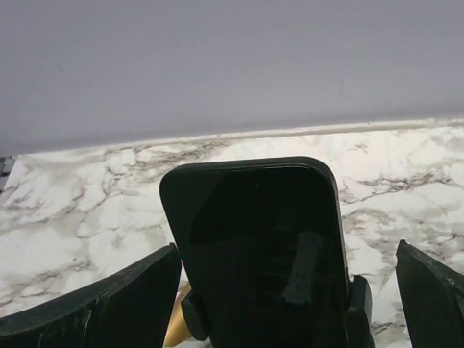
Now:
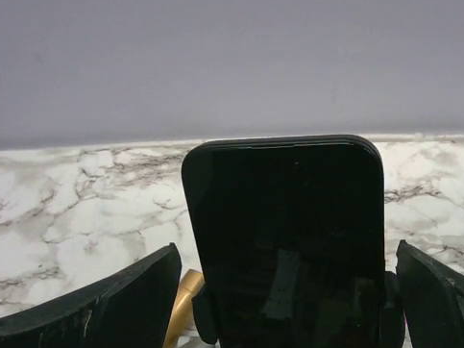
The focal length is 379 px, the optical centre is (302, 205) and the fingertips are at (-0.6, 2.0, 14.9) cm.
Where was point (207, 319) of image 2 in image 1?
[195, 319]
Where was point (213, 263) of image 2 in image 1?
[198, 271]
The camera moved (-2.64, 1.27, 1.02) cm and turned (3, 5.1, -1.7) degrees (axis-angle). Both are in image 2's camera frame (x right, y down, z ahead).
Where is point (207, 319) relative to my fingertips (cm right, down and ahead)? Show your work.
In image 1: (195, 319)
Lens distortion: small
Corrected for the turn = (195, 319) rotated by (-3, -5.1, 1.7) degrees = (151, 341)
Parallax in x = 151 - 207 = -56 px
Pixels from centre = 151 - 302 = -151 px
Depth = (focal length × move right - pixels from centre × move ahead) / parallax = (379 × (-2.64) - (-151) × 1.02) / (-56) = (-1000.56 - (-154.02)) / (-56) = -846.54 / (-56) = 15.1 cm
Right of the camera = (x - centre x) × depth / focal length = (207 - 302) × 15.1 / 379 = -3.8 cm
Down from the camera = (y - centre y) × depth / focal length = (319 - 205) × 15.1 / 379 = 4.5 cm
Offset = (right, down, depth) - fingertips = (-3.8, 4.5, 15.1) - (-0.6, 2.0, 14.9) = (-3.2, 2.5, 0.2) cm
Is that point where the fingertips would close? maybe
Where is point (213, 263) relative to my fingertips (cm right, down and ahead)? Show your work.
In image 1: (198, 271)
Lens distortion: small
Corrected for the turn = (198, 271) rotated by (-3, -5.1, 1.7) degrees = (157, 290)
Parallax in x = 157 - 213 = -56 px
Pixels from centre = 157 - 302 = -145 px
Depth = (focal length × move right - pixels from centre × move ahead) / parallax = (379 × (-2.64) - (-145) × 1.02) / (-56) = (-1000.56 - (-147.9)) / (-56) = -852.66 / (-56) = 15.2 cm
Right of the camera = (x - centre x) × depth / focal length = (213 - 302) × 15.2 / 379 = -3.6 cm
Down from the camera = (y - centre y) × depth / focal length = (263 - 205) × 15.2 / 379 = 2.3 cm
Offset = (right, down, depth) - fingertips = (-3.6, 2.3, 15.2) - (-0.6, 2.0, 14.9) = (-3.0, 0.3, 0.3) cm
Is that point where the fingertips would close? maybe
